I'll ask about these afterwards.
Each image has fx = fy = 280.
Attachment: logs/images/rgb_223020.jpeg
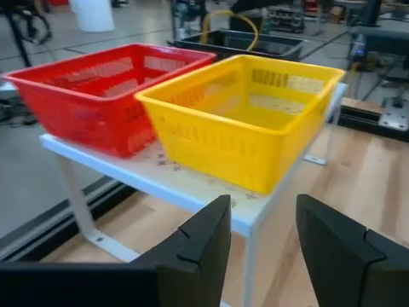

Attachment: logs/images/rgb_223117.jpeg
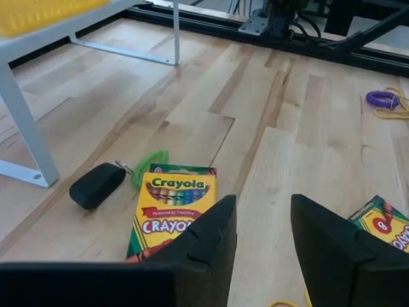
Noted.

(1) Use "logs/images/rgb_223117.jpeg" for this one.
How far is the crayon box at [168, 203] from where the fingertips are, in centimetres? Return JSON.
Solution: {"value_cm": 16.5}
